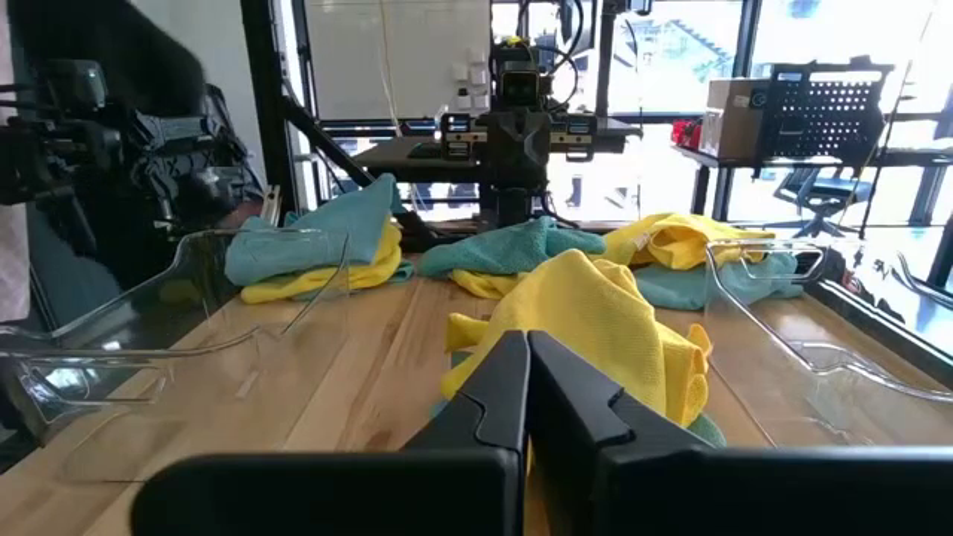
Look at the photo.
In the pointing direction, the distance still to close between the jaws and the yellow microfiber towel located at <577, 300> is 0.222 meters.
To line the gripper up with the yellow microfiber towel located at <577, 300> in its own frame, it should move 0.055 meters to the right and 0.087 meters down.
